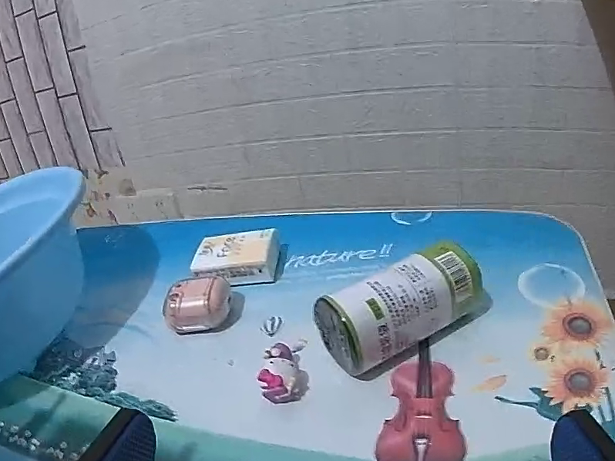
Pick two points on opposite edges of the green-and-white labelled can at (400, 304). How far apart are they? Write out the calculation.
Physical size ≈ 4.8 cm
Opposite edges: (384, 269), (419, 344)
Size in pixels = √((419 − 384)² + (344 − 269)²) = 83 px
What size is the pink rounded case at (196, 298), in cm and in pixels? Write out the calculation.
Physical size ≈ 3.9 cm
Opposite edges: (195, 276), (199, 332)
Size in pixels = √((199 − 195)² + (332 − 276)²) = 56 px
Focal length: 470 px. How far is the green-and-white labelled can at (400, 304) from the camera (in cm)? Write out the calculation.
Distance = focal length × physical size / size in pixels = 470 × 4.8 / 83 = 27.2 cm
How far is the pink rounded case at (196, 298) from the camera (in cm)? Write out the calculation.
Distance = focal length × physical size / size in pixels = 470 × 3.9 / 56 = 32.7 cm
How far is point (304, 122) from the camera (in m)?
0.814
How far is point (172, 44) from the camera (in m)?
0.748
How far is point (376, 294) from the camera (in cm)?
25.4
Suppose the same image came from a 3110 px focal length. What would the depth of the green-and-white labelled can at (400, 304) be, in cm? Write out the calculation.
Distance = focal length × physical size / size in pixels = 3110 × 4.8 / 83 = 179.9 cm
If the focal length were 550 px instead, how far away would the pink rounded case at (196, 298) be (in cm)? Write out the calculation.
Distance = focal length × physical size / size in pixels = 550 × 3.9 / 56 = 38.3 cm
